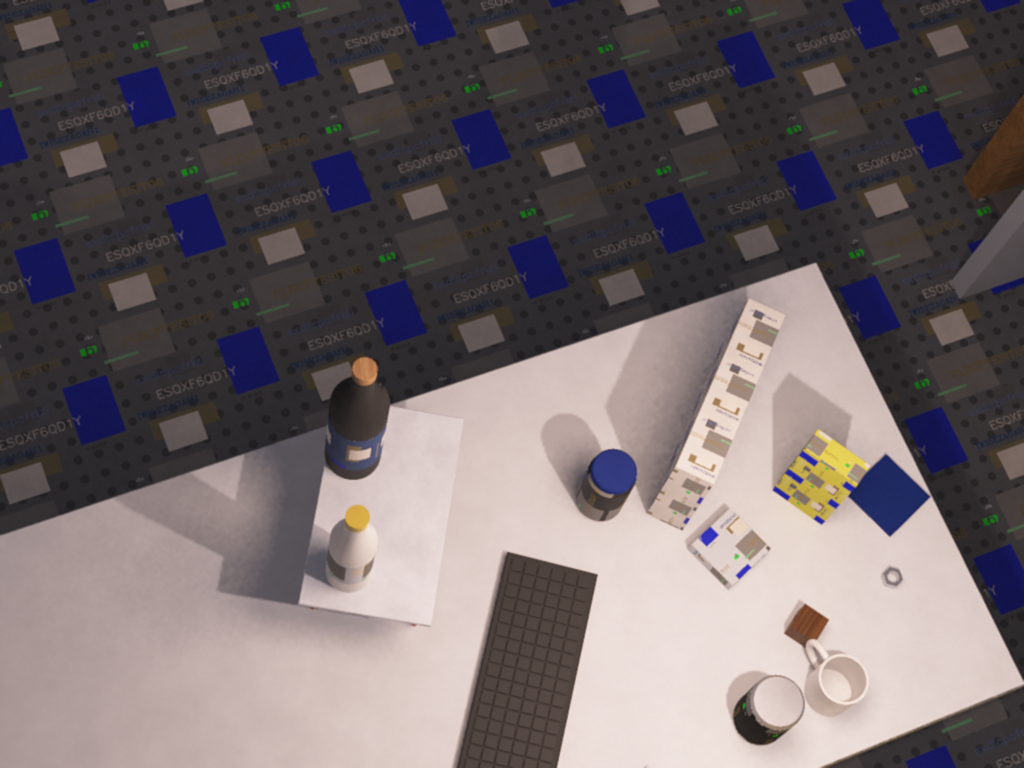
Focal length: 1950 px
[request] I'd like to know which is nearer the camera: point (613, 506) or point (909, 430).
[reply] point (613, 506)
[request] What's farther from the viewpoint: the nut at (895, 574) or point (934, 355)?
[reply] point (934, 355)
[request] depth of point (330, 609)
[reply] ~2.54m
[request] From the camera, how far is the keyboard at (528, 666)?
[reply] ~2.64m
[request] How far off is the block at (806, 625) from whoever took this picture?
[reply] ~2.69m
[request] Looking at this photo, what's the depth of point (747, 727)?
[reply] ~2.61m
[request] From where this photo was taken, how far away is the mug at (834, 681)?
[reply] ~2.70m
